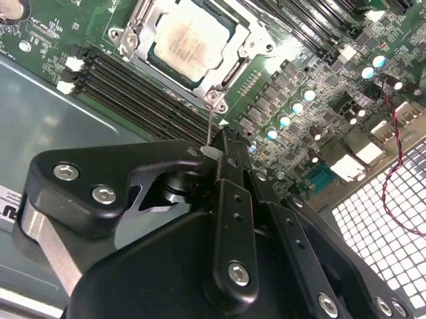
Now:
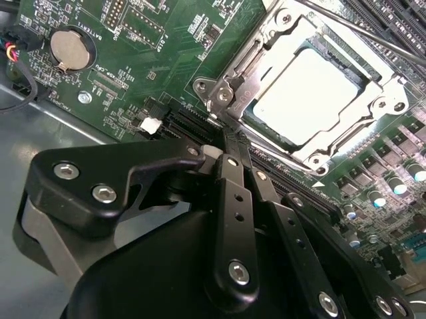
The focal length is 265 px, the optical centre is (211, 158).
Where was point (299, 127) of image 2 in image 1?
[192, 66]
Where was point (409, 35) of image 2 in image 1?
out of view
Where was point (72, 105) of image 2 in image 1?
[15, 53]
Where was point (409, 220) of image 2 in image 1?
[305, 156]
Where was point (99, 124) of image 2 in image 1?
[39, 71]
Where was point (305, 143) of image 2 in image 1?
[200, 80]
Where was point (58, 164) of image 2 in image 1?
on the gripper
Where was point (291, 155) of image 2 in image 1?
[193, 92]
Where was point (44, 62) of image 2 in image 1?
out of view
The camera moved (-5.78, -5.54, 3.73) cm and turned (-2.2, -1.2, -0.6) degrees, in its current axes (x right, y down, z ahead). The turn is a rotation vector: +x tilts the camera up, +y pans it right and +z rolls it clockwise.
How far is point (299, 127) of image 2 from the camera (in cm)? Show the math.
In image 1: (192, 66)
Lens distortion: small
With the camera's turn undone = (192, 66) rotated by (2.2, 1.2, 0.6) degrees = (198, 54)
Shift in x = 198 - 299 = -101 px
Pixels from centre = 198 - 211 = -13 px
Depth = (focal length * move right - pixels from centre * move ahead) / shift = (265 * (-5.78) - (-13) * 3.73) / (-101) = (-1531.7 - (-48.49)) / (-101) = -1483.21 / (-101) = 14.7 cm
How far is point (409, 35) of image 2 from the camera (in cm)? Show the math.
In image 1: out of view, so can't triangulate
Estimated depth ~ 12.2 cm
